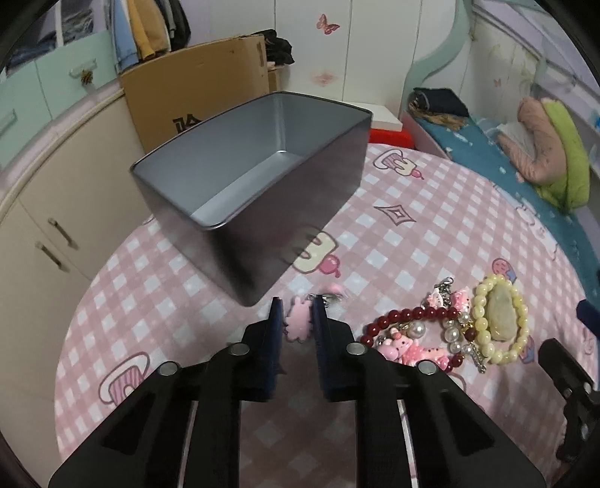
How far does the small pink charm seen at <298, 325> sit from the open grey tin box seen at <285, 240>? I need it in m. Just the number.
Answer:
0.046
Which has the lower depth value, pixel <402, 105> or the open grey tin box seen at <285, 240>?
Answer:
open grey tin box seen at <285, 240>
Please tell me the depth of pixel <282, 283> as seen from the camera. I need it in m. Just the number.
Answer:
0.138
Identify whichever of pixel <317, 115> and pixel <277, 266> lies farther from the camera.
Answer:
pixel <317, 115>
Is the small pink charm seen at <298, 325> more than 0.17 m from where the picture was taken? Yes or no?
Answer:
No
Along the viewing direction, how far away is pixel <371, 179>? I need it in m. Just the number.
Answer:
0.196
